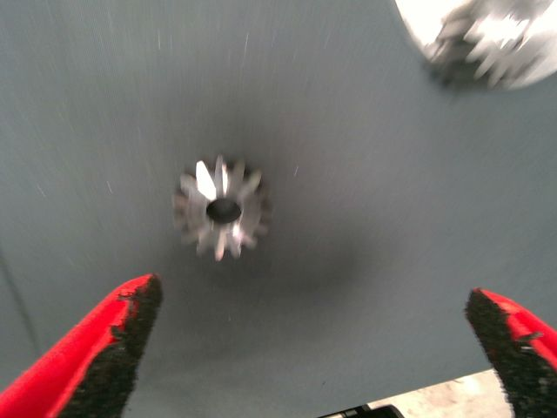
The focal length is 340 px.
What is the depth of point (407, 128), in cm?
17.8
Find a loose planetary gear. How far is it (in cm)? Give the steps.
Pixel: (223, 209)
Opposite edges: (215, 165), (227, 249)
Apparent size = √((227 - 215)² + (249 - 165)²) = 85 px
Real size ≈ 3.8 cm
Distance = focal length · real size / apparent size = 340 · 3.8 / 85 = 15.2 cm
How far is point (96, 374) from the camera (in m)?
0.065
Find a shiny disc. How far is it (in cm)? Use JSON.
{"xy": [418, 23], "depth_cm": 15.7}
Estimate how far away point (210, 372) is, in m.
0.196
